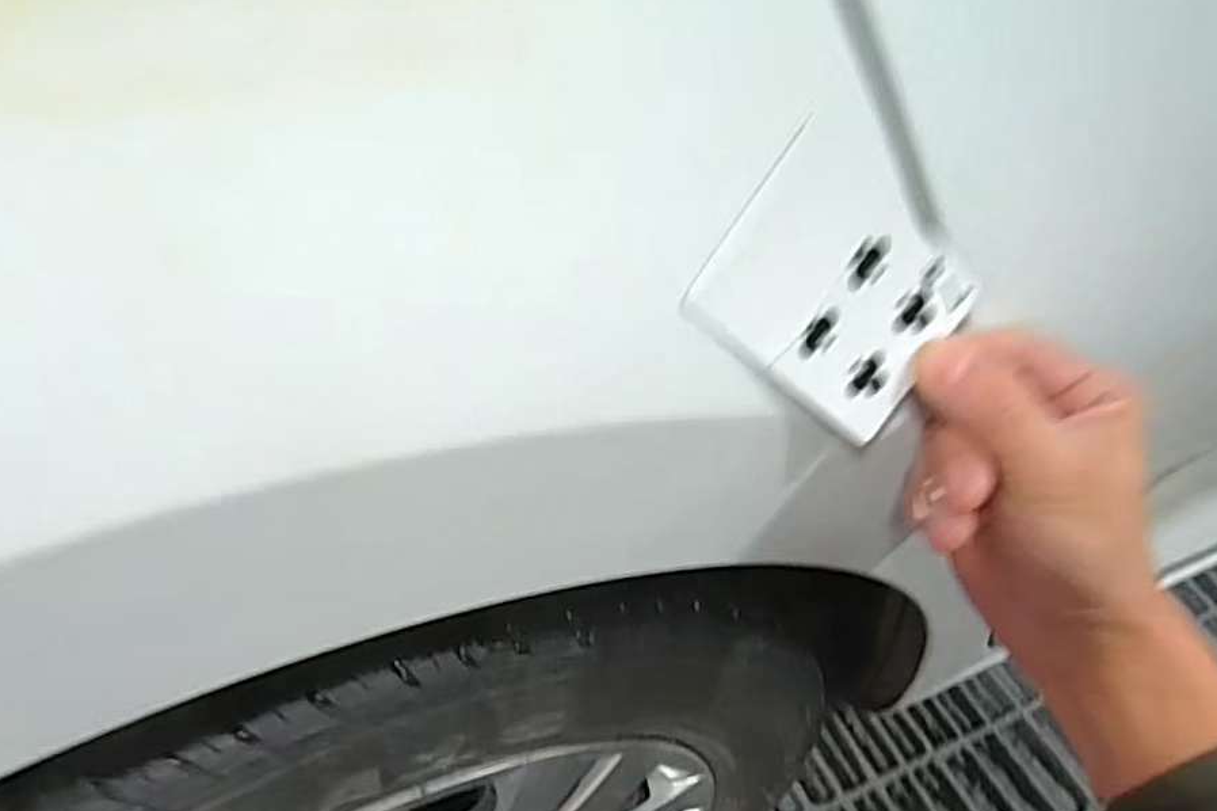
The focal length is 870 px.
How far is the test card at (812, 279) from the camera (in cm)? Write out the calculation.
Opposite edges: (875, 124), (713, 339)
Physical size ≈ 7.4 cm
Apparent size = √((875 - 713)² + (339 - 124)²) = 269 px
Depth = focal length · physical size / apparent size = 870 · 7.4 / 269 = 23.9 cm
